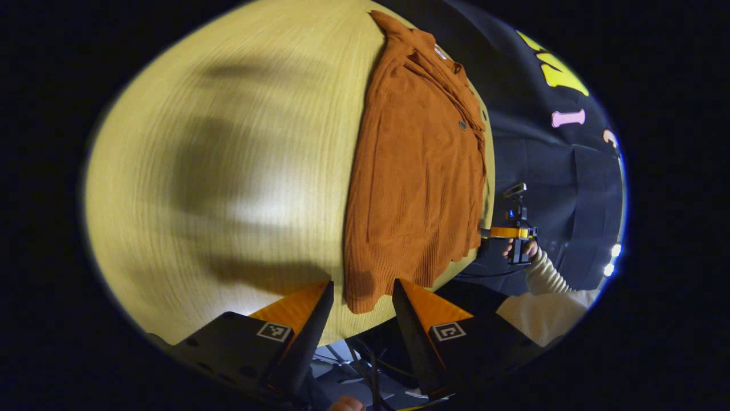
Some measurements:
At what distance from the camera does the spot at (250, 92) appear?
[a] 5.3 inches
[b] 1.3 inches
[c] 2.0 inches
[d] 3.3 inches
d
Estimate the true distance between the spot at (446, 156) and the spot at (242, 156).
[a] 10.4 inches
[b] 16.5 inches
a
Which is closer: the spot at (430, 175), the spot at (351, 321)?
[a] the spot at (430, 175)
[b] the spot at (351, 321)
b
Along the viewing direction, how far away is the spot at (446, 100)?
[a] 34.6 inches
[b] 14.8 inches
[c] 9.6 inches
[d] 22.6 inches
c
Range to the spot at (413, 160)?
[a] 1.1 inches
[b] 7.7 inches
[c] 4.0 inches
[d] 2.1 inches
b
